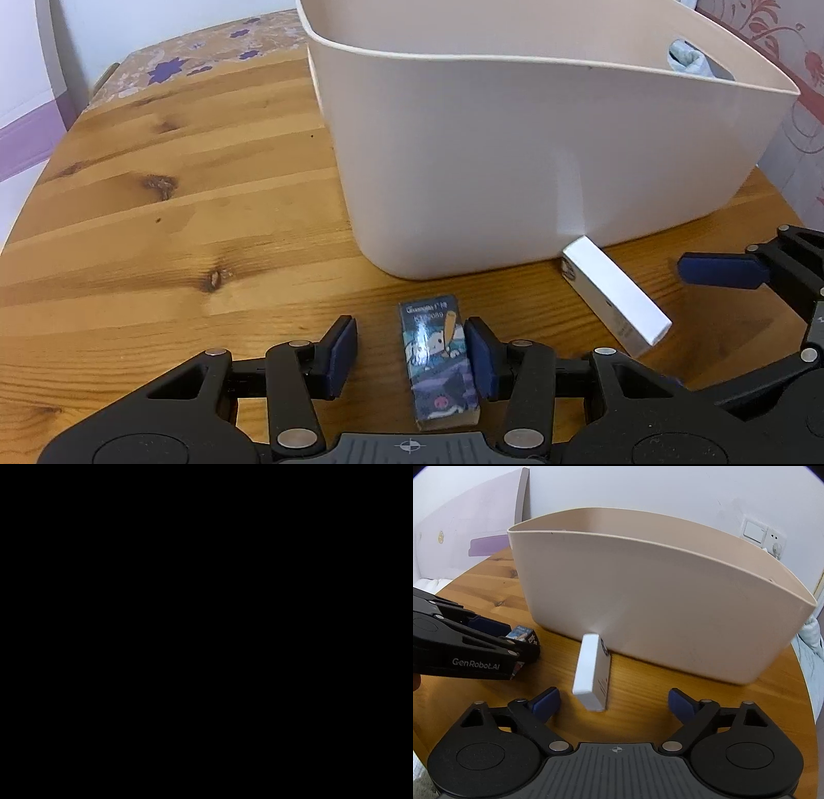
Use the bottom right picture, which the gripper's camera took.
Query: What would a ruler say the white box at pixel (590, 671) is, lengthwise?
Result: 66 mm
Query: What's the range from the camera to the white box at pixel (590, 671)?
Result: 141 mm
